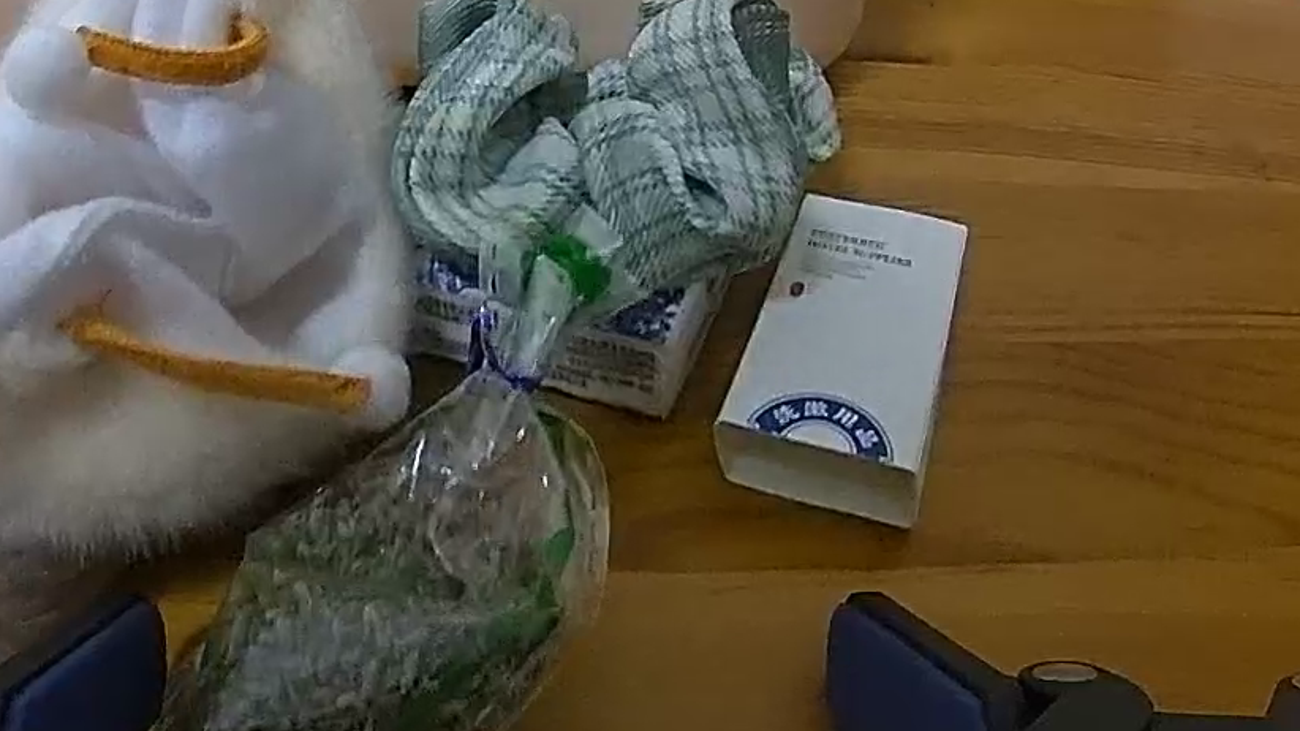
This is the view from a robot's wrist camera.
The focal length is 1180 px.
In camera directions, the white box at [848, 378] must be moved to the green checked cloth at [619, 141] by 4 cm to the left, 4 cm up and 0 cm back.
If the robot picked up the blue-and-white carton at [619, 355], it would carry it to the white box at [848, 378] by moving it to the right in the frame.
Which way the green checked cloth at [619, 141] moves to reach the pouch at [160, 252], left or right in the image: left.
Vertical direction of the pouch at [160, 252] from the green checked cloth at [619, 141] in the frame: down
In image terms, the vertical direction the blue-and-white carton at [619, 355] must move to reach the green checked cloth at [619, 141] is up.
